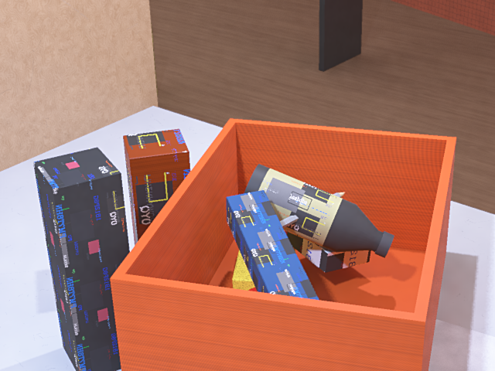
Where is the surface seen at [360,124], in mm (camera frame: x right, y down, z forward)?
(468, -256, 3606)

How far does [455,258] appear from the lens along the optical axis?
45.78 inches

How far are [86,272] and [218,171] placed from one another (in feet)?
0.88

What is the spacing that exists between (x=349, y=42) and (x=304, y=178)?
10.512 ft

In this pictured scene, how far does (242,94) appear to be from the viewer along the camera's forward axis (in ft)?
12.93

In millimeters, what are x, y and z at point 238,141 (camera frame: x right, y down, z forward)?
(-12, -59, 1177)

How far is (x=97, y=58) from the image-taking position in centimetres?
153.6

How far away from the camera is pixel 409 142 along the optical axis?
1.11m

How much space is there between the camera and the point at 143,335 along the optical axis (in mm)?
859

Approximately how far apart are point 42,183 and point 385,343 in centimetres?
37.8

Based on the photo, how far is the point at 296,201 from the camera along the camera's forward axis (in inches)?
40.75

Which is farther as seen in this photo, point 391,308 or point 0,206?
point 0,206

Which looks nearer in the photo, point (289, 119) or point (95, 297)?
point (95, 297)

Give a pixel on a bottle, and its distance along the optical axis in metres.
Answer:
(319, 214), 1.031 metres

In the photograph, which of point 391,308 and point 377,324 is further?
point 391,308

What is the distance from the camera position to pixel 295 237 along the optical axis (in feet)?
3.67

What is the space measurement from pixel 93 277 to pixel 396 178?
435 millimetres

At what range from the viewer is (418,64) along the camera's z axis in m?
4.22
